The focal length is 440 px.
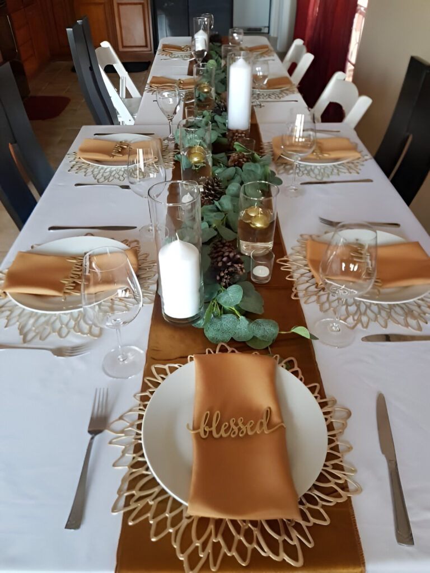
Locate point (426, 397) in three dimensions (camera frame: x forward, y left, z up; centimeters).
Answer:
(66, -32, -17)

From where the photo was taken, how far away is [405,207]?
3.74 feet

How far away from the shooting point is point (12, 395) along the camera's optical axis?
2.17 ft

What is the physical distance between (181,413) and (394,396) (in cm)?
32

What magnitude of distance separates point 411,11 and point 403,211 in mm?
1901

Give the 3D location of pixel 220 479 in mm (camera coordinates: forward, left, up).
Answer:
(530, -7, -231)

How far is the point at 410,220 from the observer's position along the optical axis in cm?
108

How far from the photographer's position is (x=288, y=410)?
2.03 feet

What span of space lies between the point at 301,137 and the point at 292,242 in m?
0.37

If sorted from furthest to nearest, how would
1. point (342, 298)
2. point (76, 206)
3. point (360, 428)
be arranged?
point (76, 206), point (342, 298), point (360, 428)

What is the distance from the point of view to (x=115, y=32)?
5145 mm

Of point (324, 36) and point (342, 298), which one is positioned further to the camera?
point (324, 36)

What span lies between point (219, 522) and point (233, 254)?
45 centimetres

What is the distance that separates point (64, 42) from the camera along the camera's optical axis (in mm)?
5219

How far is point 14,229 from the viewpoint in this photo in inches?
93.8

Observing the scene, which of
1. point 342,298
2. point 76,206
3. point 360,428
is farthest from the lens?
point 76,206

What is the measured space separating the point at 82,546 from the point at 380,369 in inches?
19.2

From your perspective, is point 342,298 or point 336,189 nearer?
point 342,298

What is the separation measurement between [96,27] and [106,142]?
15.1 feet

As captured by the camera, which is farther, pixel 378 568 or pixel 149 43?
pixel 149 43

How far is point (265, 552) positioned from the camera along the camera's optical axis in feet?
1.56

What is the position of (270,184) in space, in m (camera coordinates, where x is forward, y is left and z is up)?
(0.92, -0.12, 0.21)

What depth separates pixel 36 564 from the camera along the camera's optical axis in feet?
1.58
